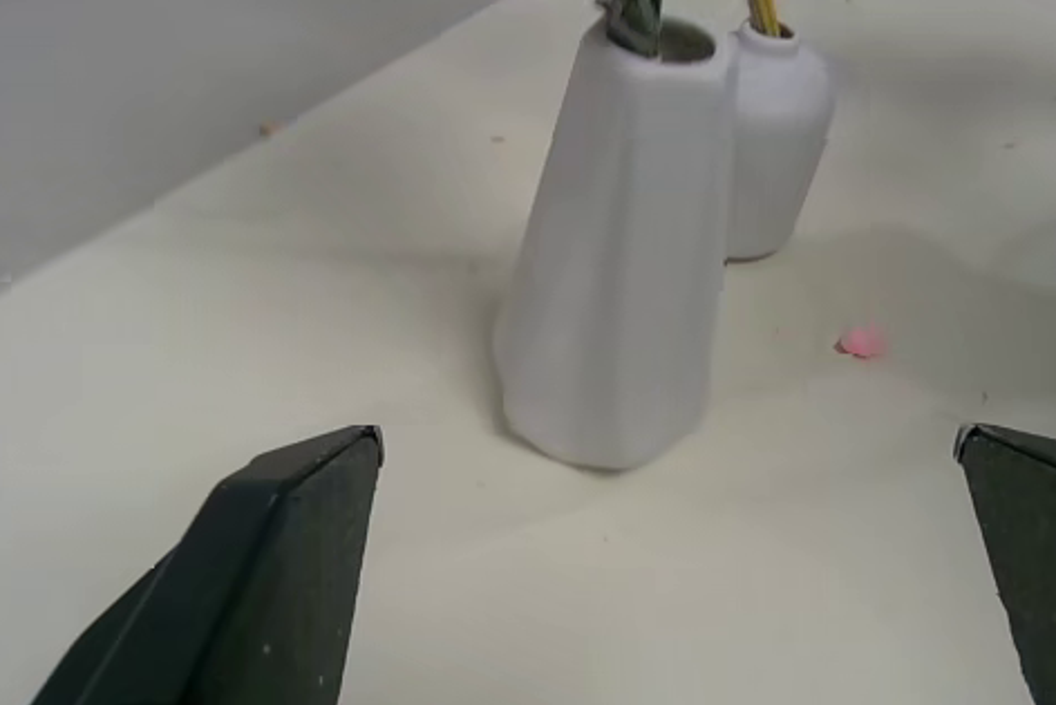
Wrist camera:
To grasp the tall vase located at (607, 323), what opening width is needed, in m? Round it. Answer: Approx. 0.06 m.
